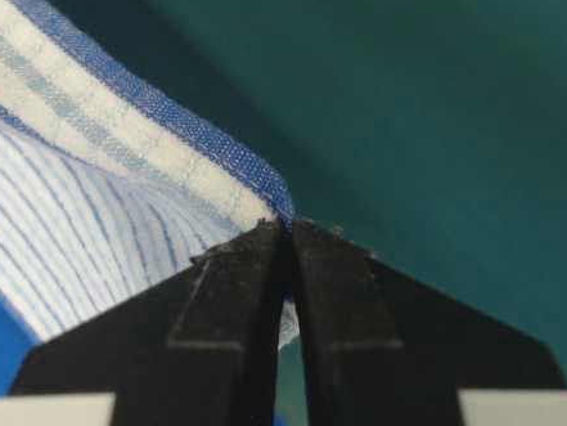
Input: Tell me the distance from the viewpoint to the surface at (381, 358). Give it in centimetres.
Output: Its depth is about 8.5 cm.
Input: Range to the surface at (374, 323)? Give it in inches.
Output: 3.8 in.
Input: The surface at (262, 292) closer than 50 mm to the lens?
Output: nope
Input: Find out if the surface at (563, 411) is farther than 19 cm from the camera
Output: nope
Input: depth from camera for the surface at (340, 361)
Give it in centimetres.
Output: Depth: 8.8 cm.
